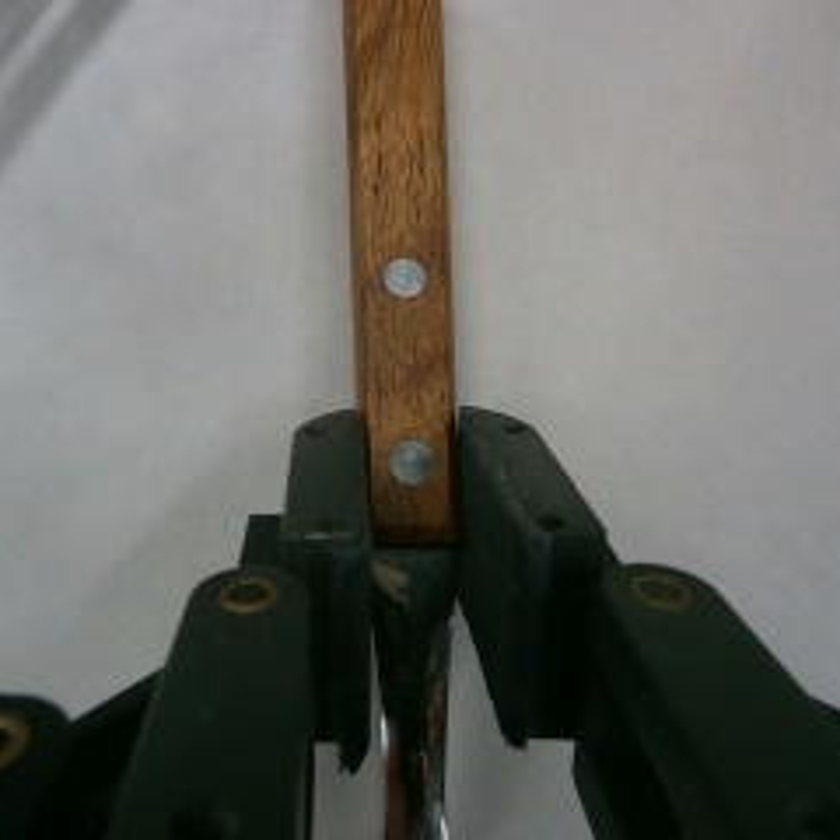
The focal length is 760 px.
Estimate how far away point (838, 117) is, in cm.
13.1
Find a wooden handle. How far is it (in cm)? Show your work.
Pixel: (411, 54)
Edge pixels: (356, 273), (450, 270)
Span in pixels = √((450 − 356)² + (273 − 270)²) = 94 px
Real span ≈ 1.2 cm
Depth = focal length × real span / span in pixels = 760 × 1.2 / 94 = 9.7 cm
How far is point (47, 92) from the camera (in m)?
0.131
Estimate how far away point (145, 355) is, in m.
0.119
